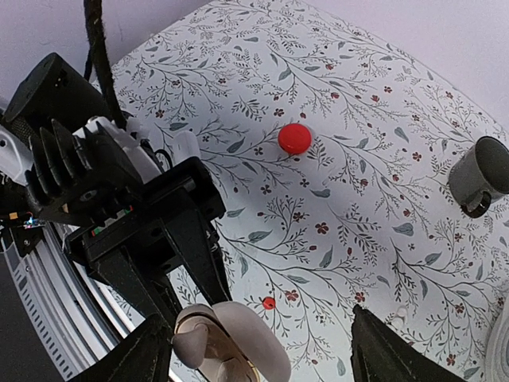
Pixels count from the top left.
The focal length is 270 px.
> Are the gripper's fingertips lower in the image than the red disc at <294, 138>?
yes
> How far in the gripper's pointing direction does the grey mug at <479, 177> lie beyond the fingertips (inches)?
7.4
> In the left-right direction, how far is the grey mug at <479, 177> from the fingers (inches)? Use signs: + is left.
-11.6
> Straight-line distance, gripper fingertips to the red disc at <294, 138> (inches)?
12.6
